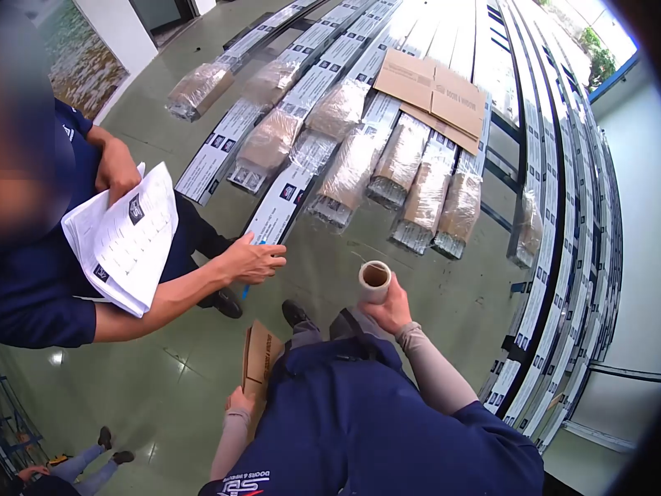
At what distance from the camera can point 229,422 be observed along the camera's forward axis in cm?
47.4

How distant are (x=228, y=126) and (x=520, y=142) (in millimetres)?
1208

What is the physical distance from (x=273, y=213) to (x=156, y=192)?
29.5 cm

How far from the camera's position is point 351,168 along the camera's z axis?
62.6 cm

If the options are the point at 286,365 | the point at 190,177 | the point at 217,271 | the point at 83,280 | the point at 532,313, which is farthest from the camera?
the point at 532,313

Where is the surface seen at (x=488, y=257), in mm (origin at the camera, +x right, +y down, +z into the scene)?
(1182, 66, 1623)

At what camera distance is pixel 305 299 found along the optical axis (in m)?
1.506

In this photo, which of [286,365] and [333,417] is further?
[286,365]

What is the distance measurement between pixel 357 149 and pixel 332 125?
106mm

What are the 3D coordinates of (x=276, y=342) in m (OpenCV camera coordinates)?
(-0.199, 0.361, 0.909)

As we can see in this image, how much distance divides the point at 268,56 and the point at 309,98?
34.6 centimetres

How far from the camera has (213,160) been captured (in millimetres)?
635

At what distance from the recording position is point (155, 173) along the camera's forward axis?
0.411 meters

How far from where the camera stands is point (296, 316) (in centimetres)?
142.9

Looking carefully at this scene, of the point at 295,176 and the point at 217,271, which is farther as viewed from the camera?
the point at 295,176

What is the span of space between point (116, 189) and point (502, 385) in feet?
3.826

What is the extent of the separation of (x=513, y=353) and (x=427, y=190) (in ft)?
2.101

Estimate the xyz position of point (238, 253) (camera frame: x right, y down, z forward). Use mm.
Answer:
(-180, 10, 476)

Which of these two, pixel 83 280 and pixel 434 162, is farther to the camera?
pixel 434 162

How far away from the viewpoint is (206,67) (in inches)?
26.59

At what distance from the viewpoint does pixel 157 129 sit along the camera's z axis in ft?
5.279

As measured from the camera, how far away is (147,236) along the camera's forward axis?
0.386 meters

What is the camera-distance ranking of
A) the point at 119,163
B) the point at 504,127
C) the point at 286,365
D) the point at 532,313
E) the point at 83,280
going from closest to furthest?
1. the point at 83,280
2. the point at 119,163
3. the point at 286,365
4. the point at 532,313
5. the point at 504,127
